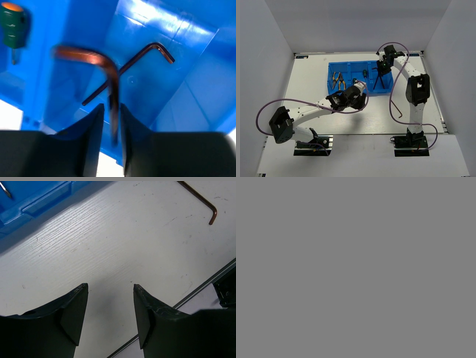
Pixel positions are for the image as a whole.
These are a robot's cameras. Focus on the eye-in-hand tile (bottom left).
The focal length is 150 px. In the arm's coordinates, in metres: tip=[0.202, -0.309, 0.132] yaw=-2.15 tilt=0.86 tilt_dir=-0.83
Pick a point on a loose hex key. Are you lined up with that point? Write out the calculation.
Loose hex key: at (199, 196)
Going straight down, the gripper lands at: (95, 276)
Error right in the image ≈ 0.209 m
Error up in the image ≈ 0.158 m
Image right, in the arm's axes = (cos(yaw), sin(yaw)) = (cos(-2.15), sin(-2.15)) = (-0.547, -0.837)
Image up, in the arm's axes = (-sin(yaw), cos(yaw)) = (0.837, -0.547)
Move = error right · image right + error up · image up = 0.209 · (-0.547, -0.837) + 0.158 · (0.837, -0.547) = (0.018, -0.261) m
Goal = tip + move = (0.202, -0.309) + (0.018, -0.261) = (0.220, -0.570) m
Length of the move = √(0.018² + (-0.261)²) = 0.262 m
Lined up (within 0.02 m)? 0.262 ≥ 0.02, so no
